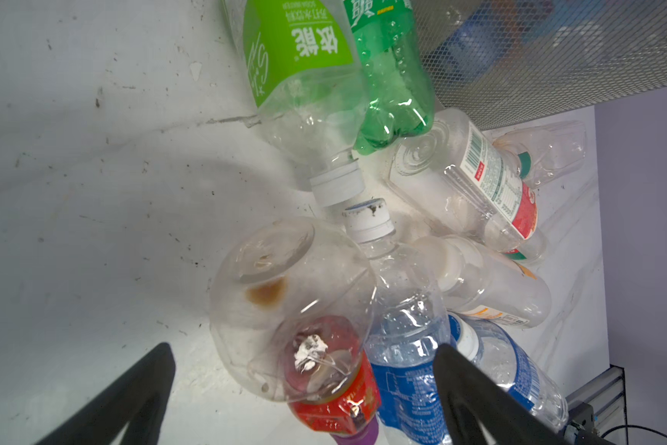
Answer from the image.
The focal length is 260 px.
Question: Going to the white-capped bottle at x=489, y=288 and then back again, does the gripper move rightward first, in the camera's view?
Answer: yes

Question: With y growing downward, would a filter keeping objects whose y is greater than the y of the white-capped bottle at x=489, y=288 keep the white cap at x=367, y=218?
Answer: no

Question: Split the photo with one vertical cut so the white-capped bottle at x=489, y=288 and the white cap at x=367, y=218 land in different parts: is the white cap at x=367, y=218 in the left or right part?
Answer: left

Question: Scanning the photo from top to bottom, do you reach the white-capped bottle at x=489, y=288 after the white cap at x=367, y=218?
Answer: yes

